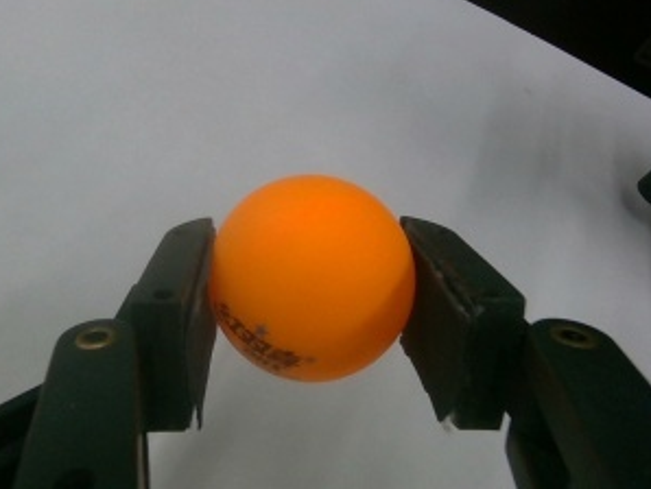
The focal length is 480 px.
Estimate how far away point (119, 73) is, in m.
0.219
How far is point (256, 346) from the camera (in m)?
0.069
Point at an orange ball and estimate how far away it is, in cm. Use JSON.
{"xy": [313, 263], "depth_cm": 6.7}
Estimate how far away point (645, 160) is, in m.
0.302
